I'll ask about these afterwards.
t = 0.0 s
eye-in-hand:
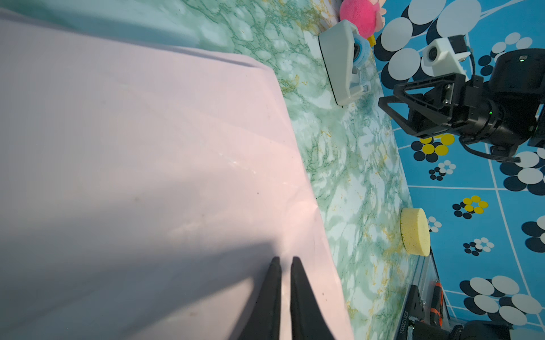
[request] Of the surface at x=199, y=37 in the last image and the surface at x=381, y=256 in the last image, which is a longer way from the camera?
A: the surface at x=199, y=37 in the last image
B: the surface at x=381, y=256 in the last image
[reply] B
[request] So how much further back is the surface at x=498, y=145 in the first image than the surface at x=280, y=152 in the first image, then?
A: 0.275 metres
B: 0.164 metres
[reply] B
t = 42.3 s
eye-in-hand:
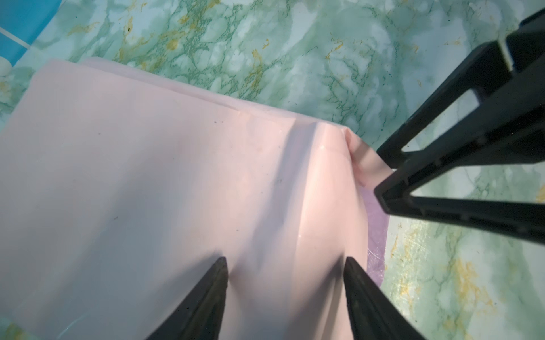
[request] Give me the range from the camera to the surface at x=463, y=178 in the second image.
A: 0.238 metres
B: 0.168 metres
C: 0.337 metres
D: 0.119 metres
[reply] B
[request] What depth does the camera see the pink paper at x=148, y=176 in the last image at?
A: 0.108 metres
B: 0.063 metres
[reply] A
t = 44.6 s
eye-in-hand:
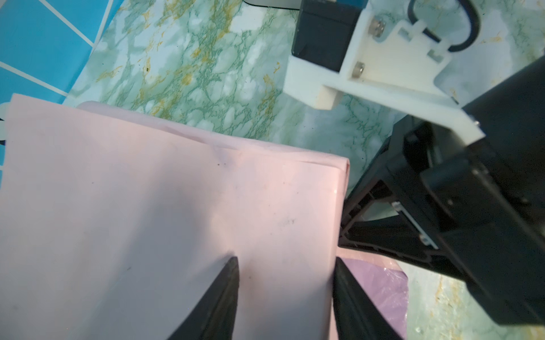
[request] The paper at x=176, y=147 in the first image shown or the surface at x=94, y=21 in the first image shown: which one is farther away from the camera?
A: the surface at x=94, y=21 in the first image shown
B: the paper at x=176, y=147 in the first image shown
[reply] A
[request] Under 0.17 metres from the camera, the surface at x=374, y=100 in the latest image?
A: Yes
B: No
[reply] A
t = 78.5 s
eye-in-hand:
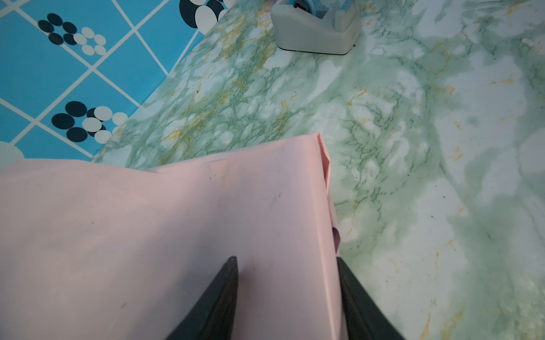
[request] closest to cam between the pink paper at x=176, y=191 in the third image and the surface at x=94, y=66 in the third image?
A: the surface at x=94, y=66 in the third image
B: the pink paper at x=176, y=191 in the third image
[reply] B
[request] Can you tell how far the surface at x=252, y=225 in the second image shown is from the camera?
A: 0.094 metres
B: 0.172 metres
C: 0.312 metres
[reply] A
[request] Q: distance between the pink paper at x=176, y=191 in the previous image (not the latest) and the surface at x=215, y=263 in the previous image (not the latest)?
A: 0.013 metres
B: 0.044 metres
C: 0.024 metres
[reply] B
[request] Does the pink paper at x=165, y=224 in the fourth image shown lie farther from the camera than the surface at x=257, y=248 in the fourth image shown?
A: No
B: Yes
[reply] B
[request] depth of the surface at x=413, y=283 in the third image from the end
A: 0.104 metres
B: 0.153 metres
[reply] B
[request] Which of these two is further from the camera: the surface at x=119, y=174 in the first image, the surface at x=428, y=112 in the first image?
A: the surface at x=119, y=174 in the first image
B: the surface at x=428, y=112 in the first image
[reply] B
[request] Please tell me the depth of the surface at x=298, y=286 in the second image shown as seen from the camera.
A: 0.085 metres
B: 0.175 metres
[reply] A
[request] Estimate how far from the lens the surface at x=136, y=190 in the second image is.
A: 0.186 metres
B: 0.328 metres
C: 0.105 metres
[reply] C
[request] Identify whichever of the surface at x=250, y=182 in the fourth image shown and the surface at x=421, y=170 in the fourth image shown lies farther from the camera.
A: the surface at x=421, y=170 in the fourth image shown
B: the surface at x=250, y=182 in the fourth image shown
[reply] A
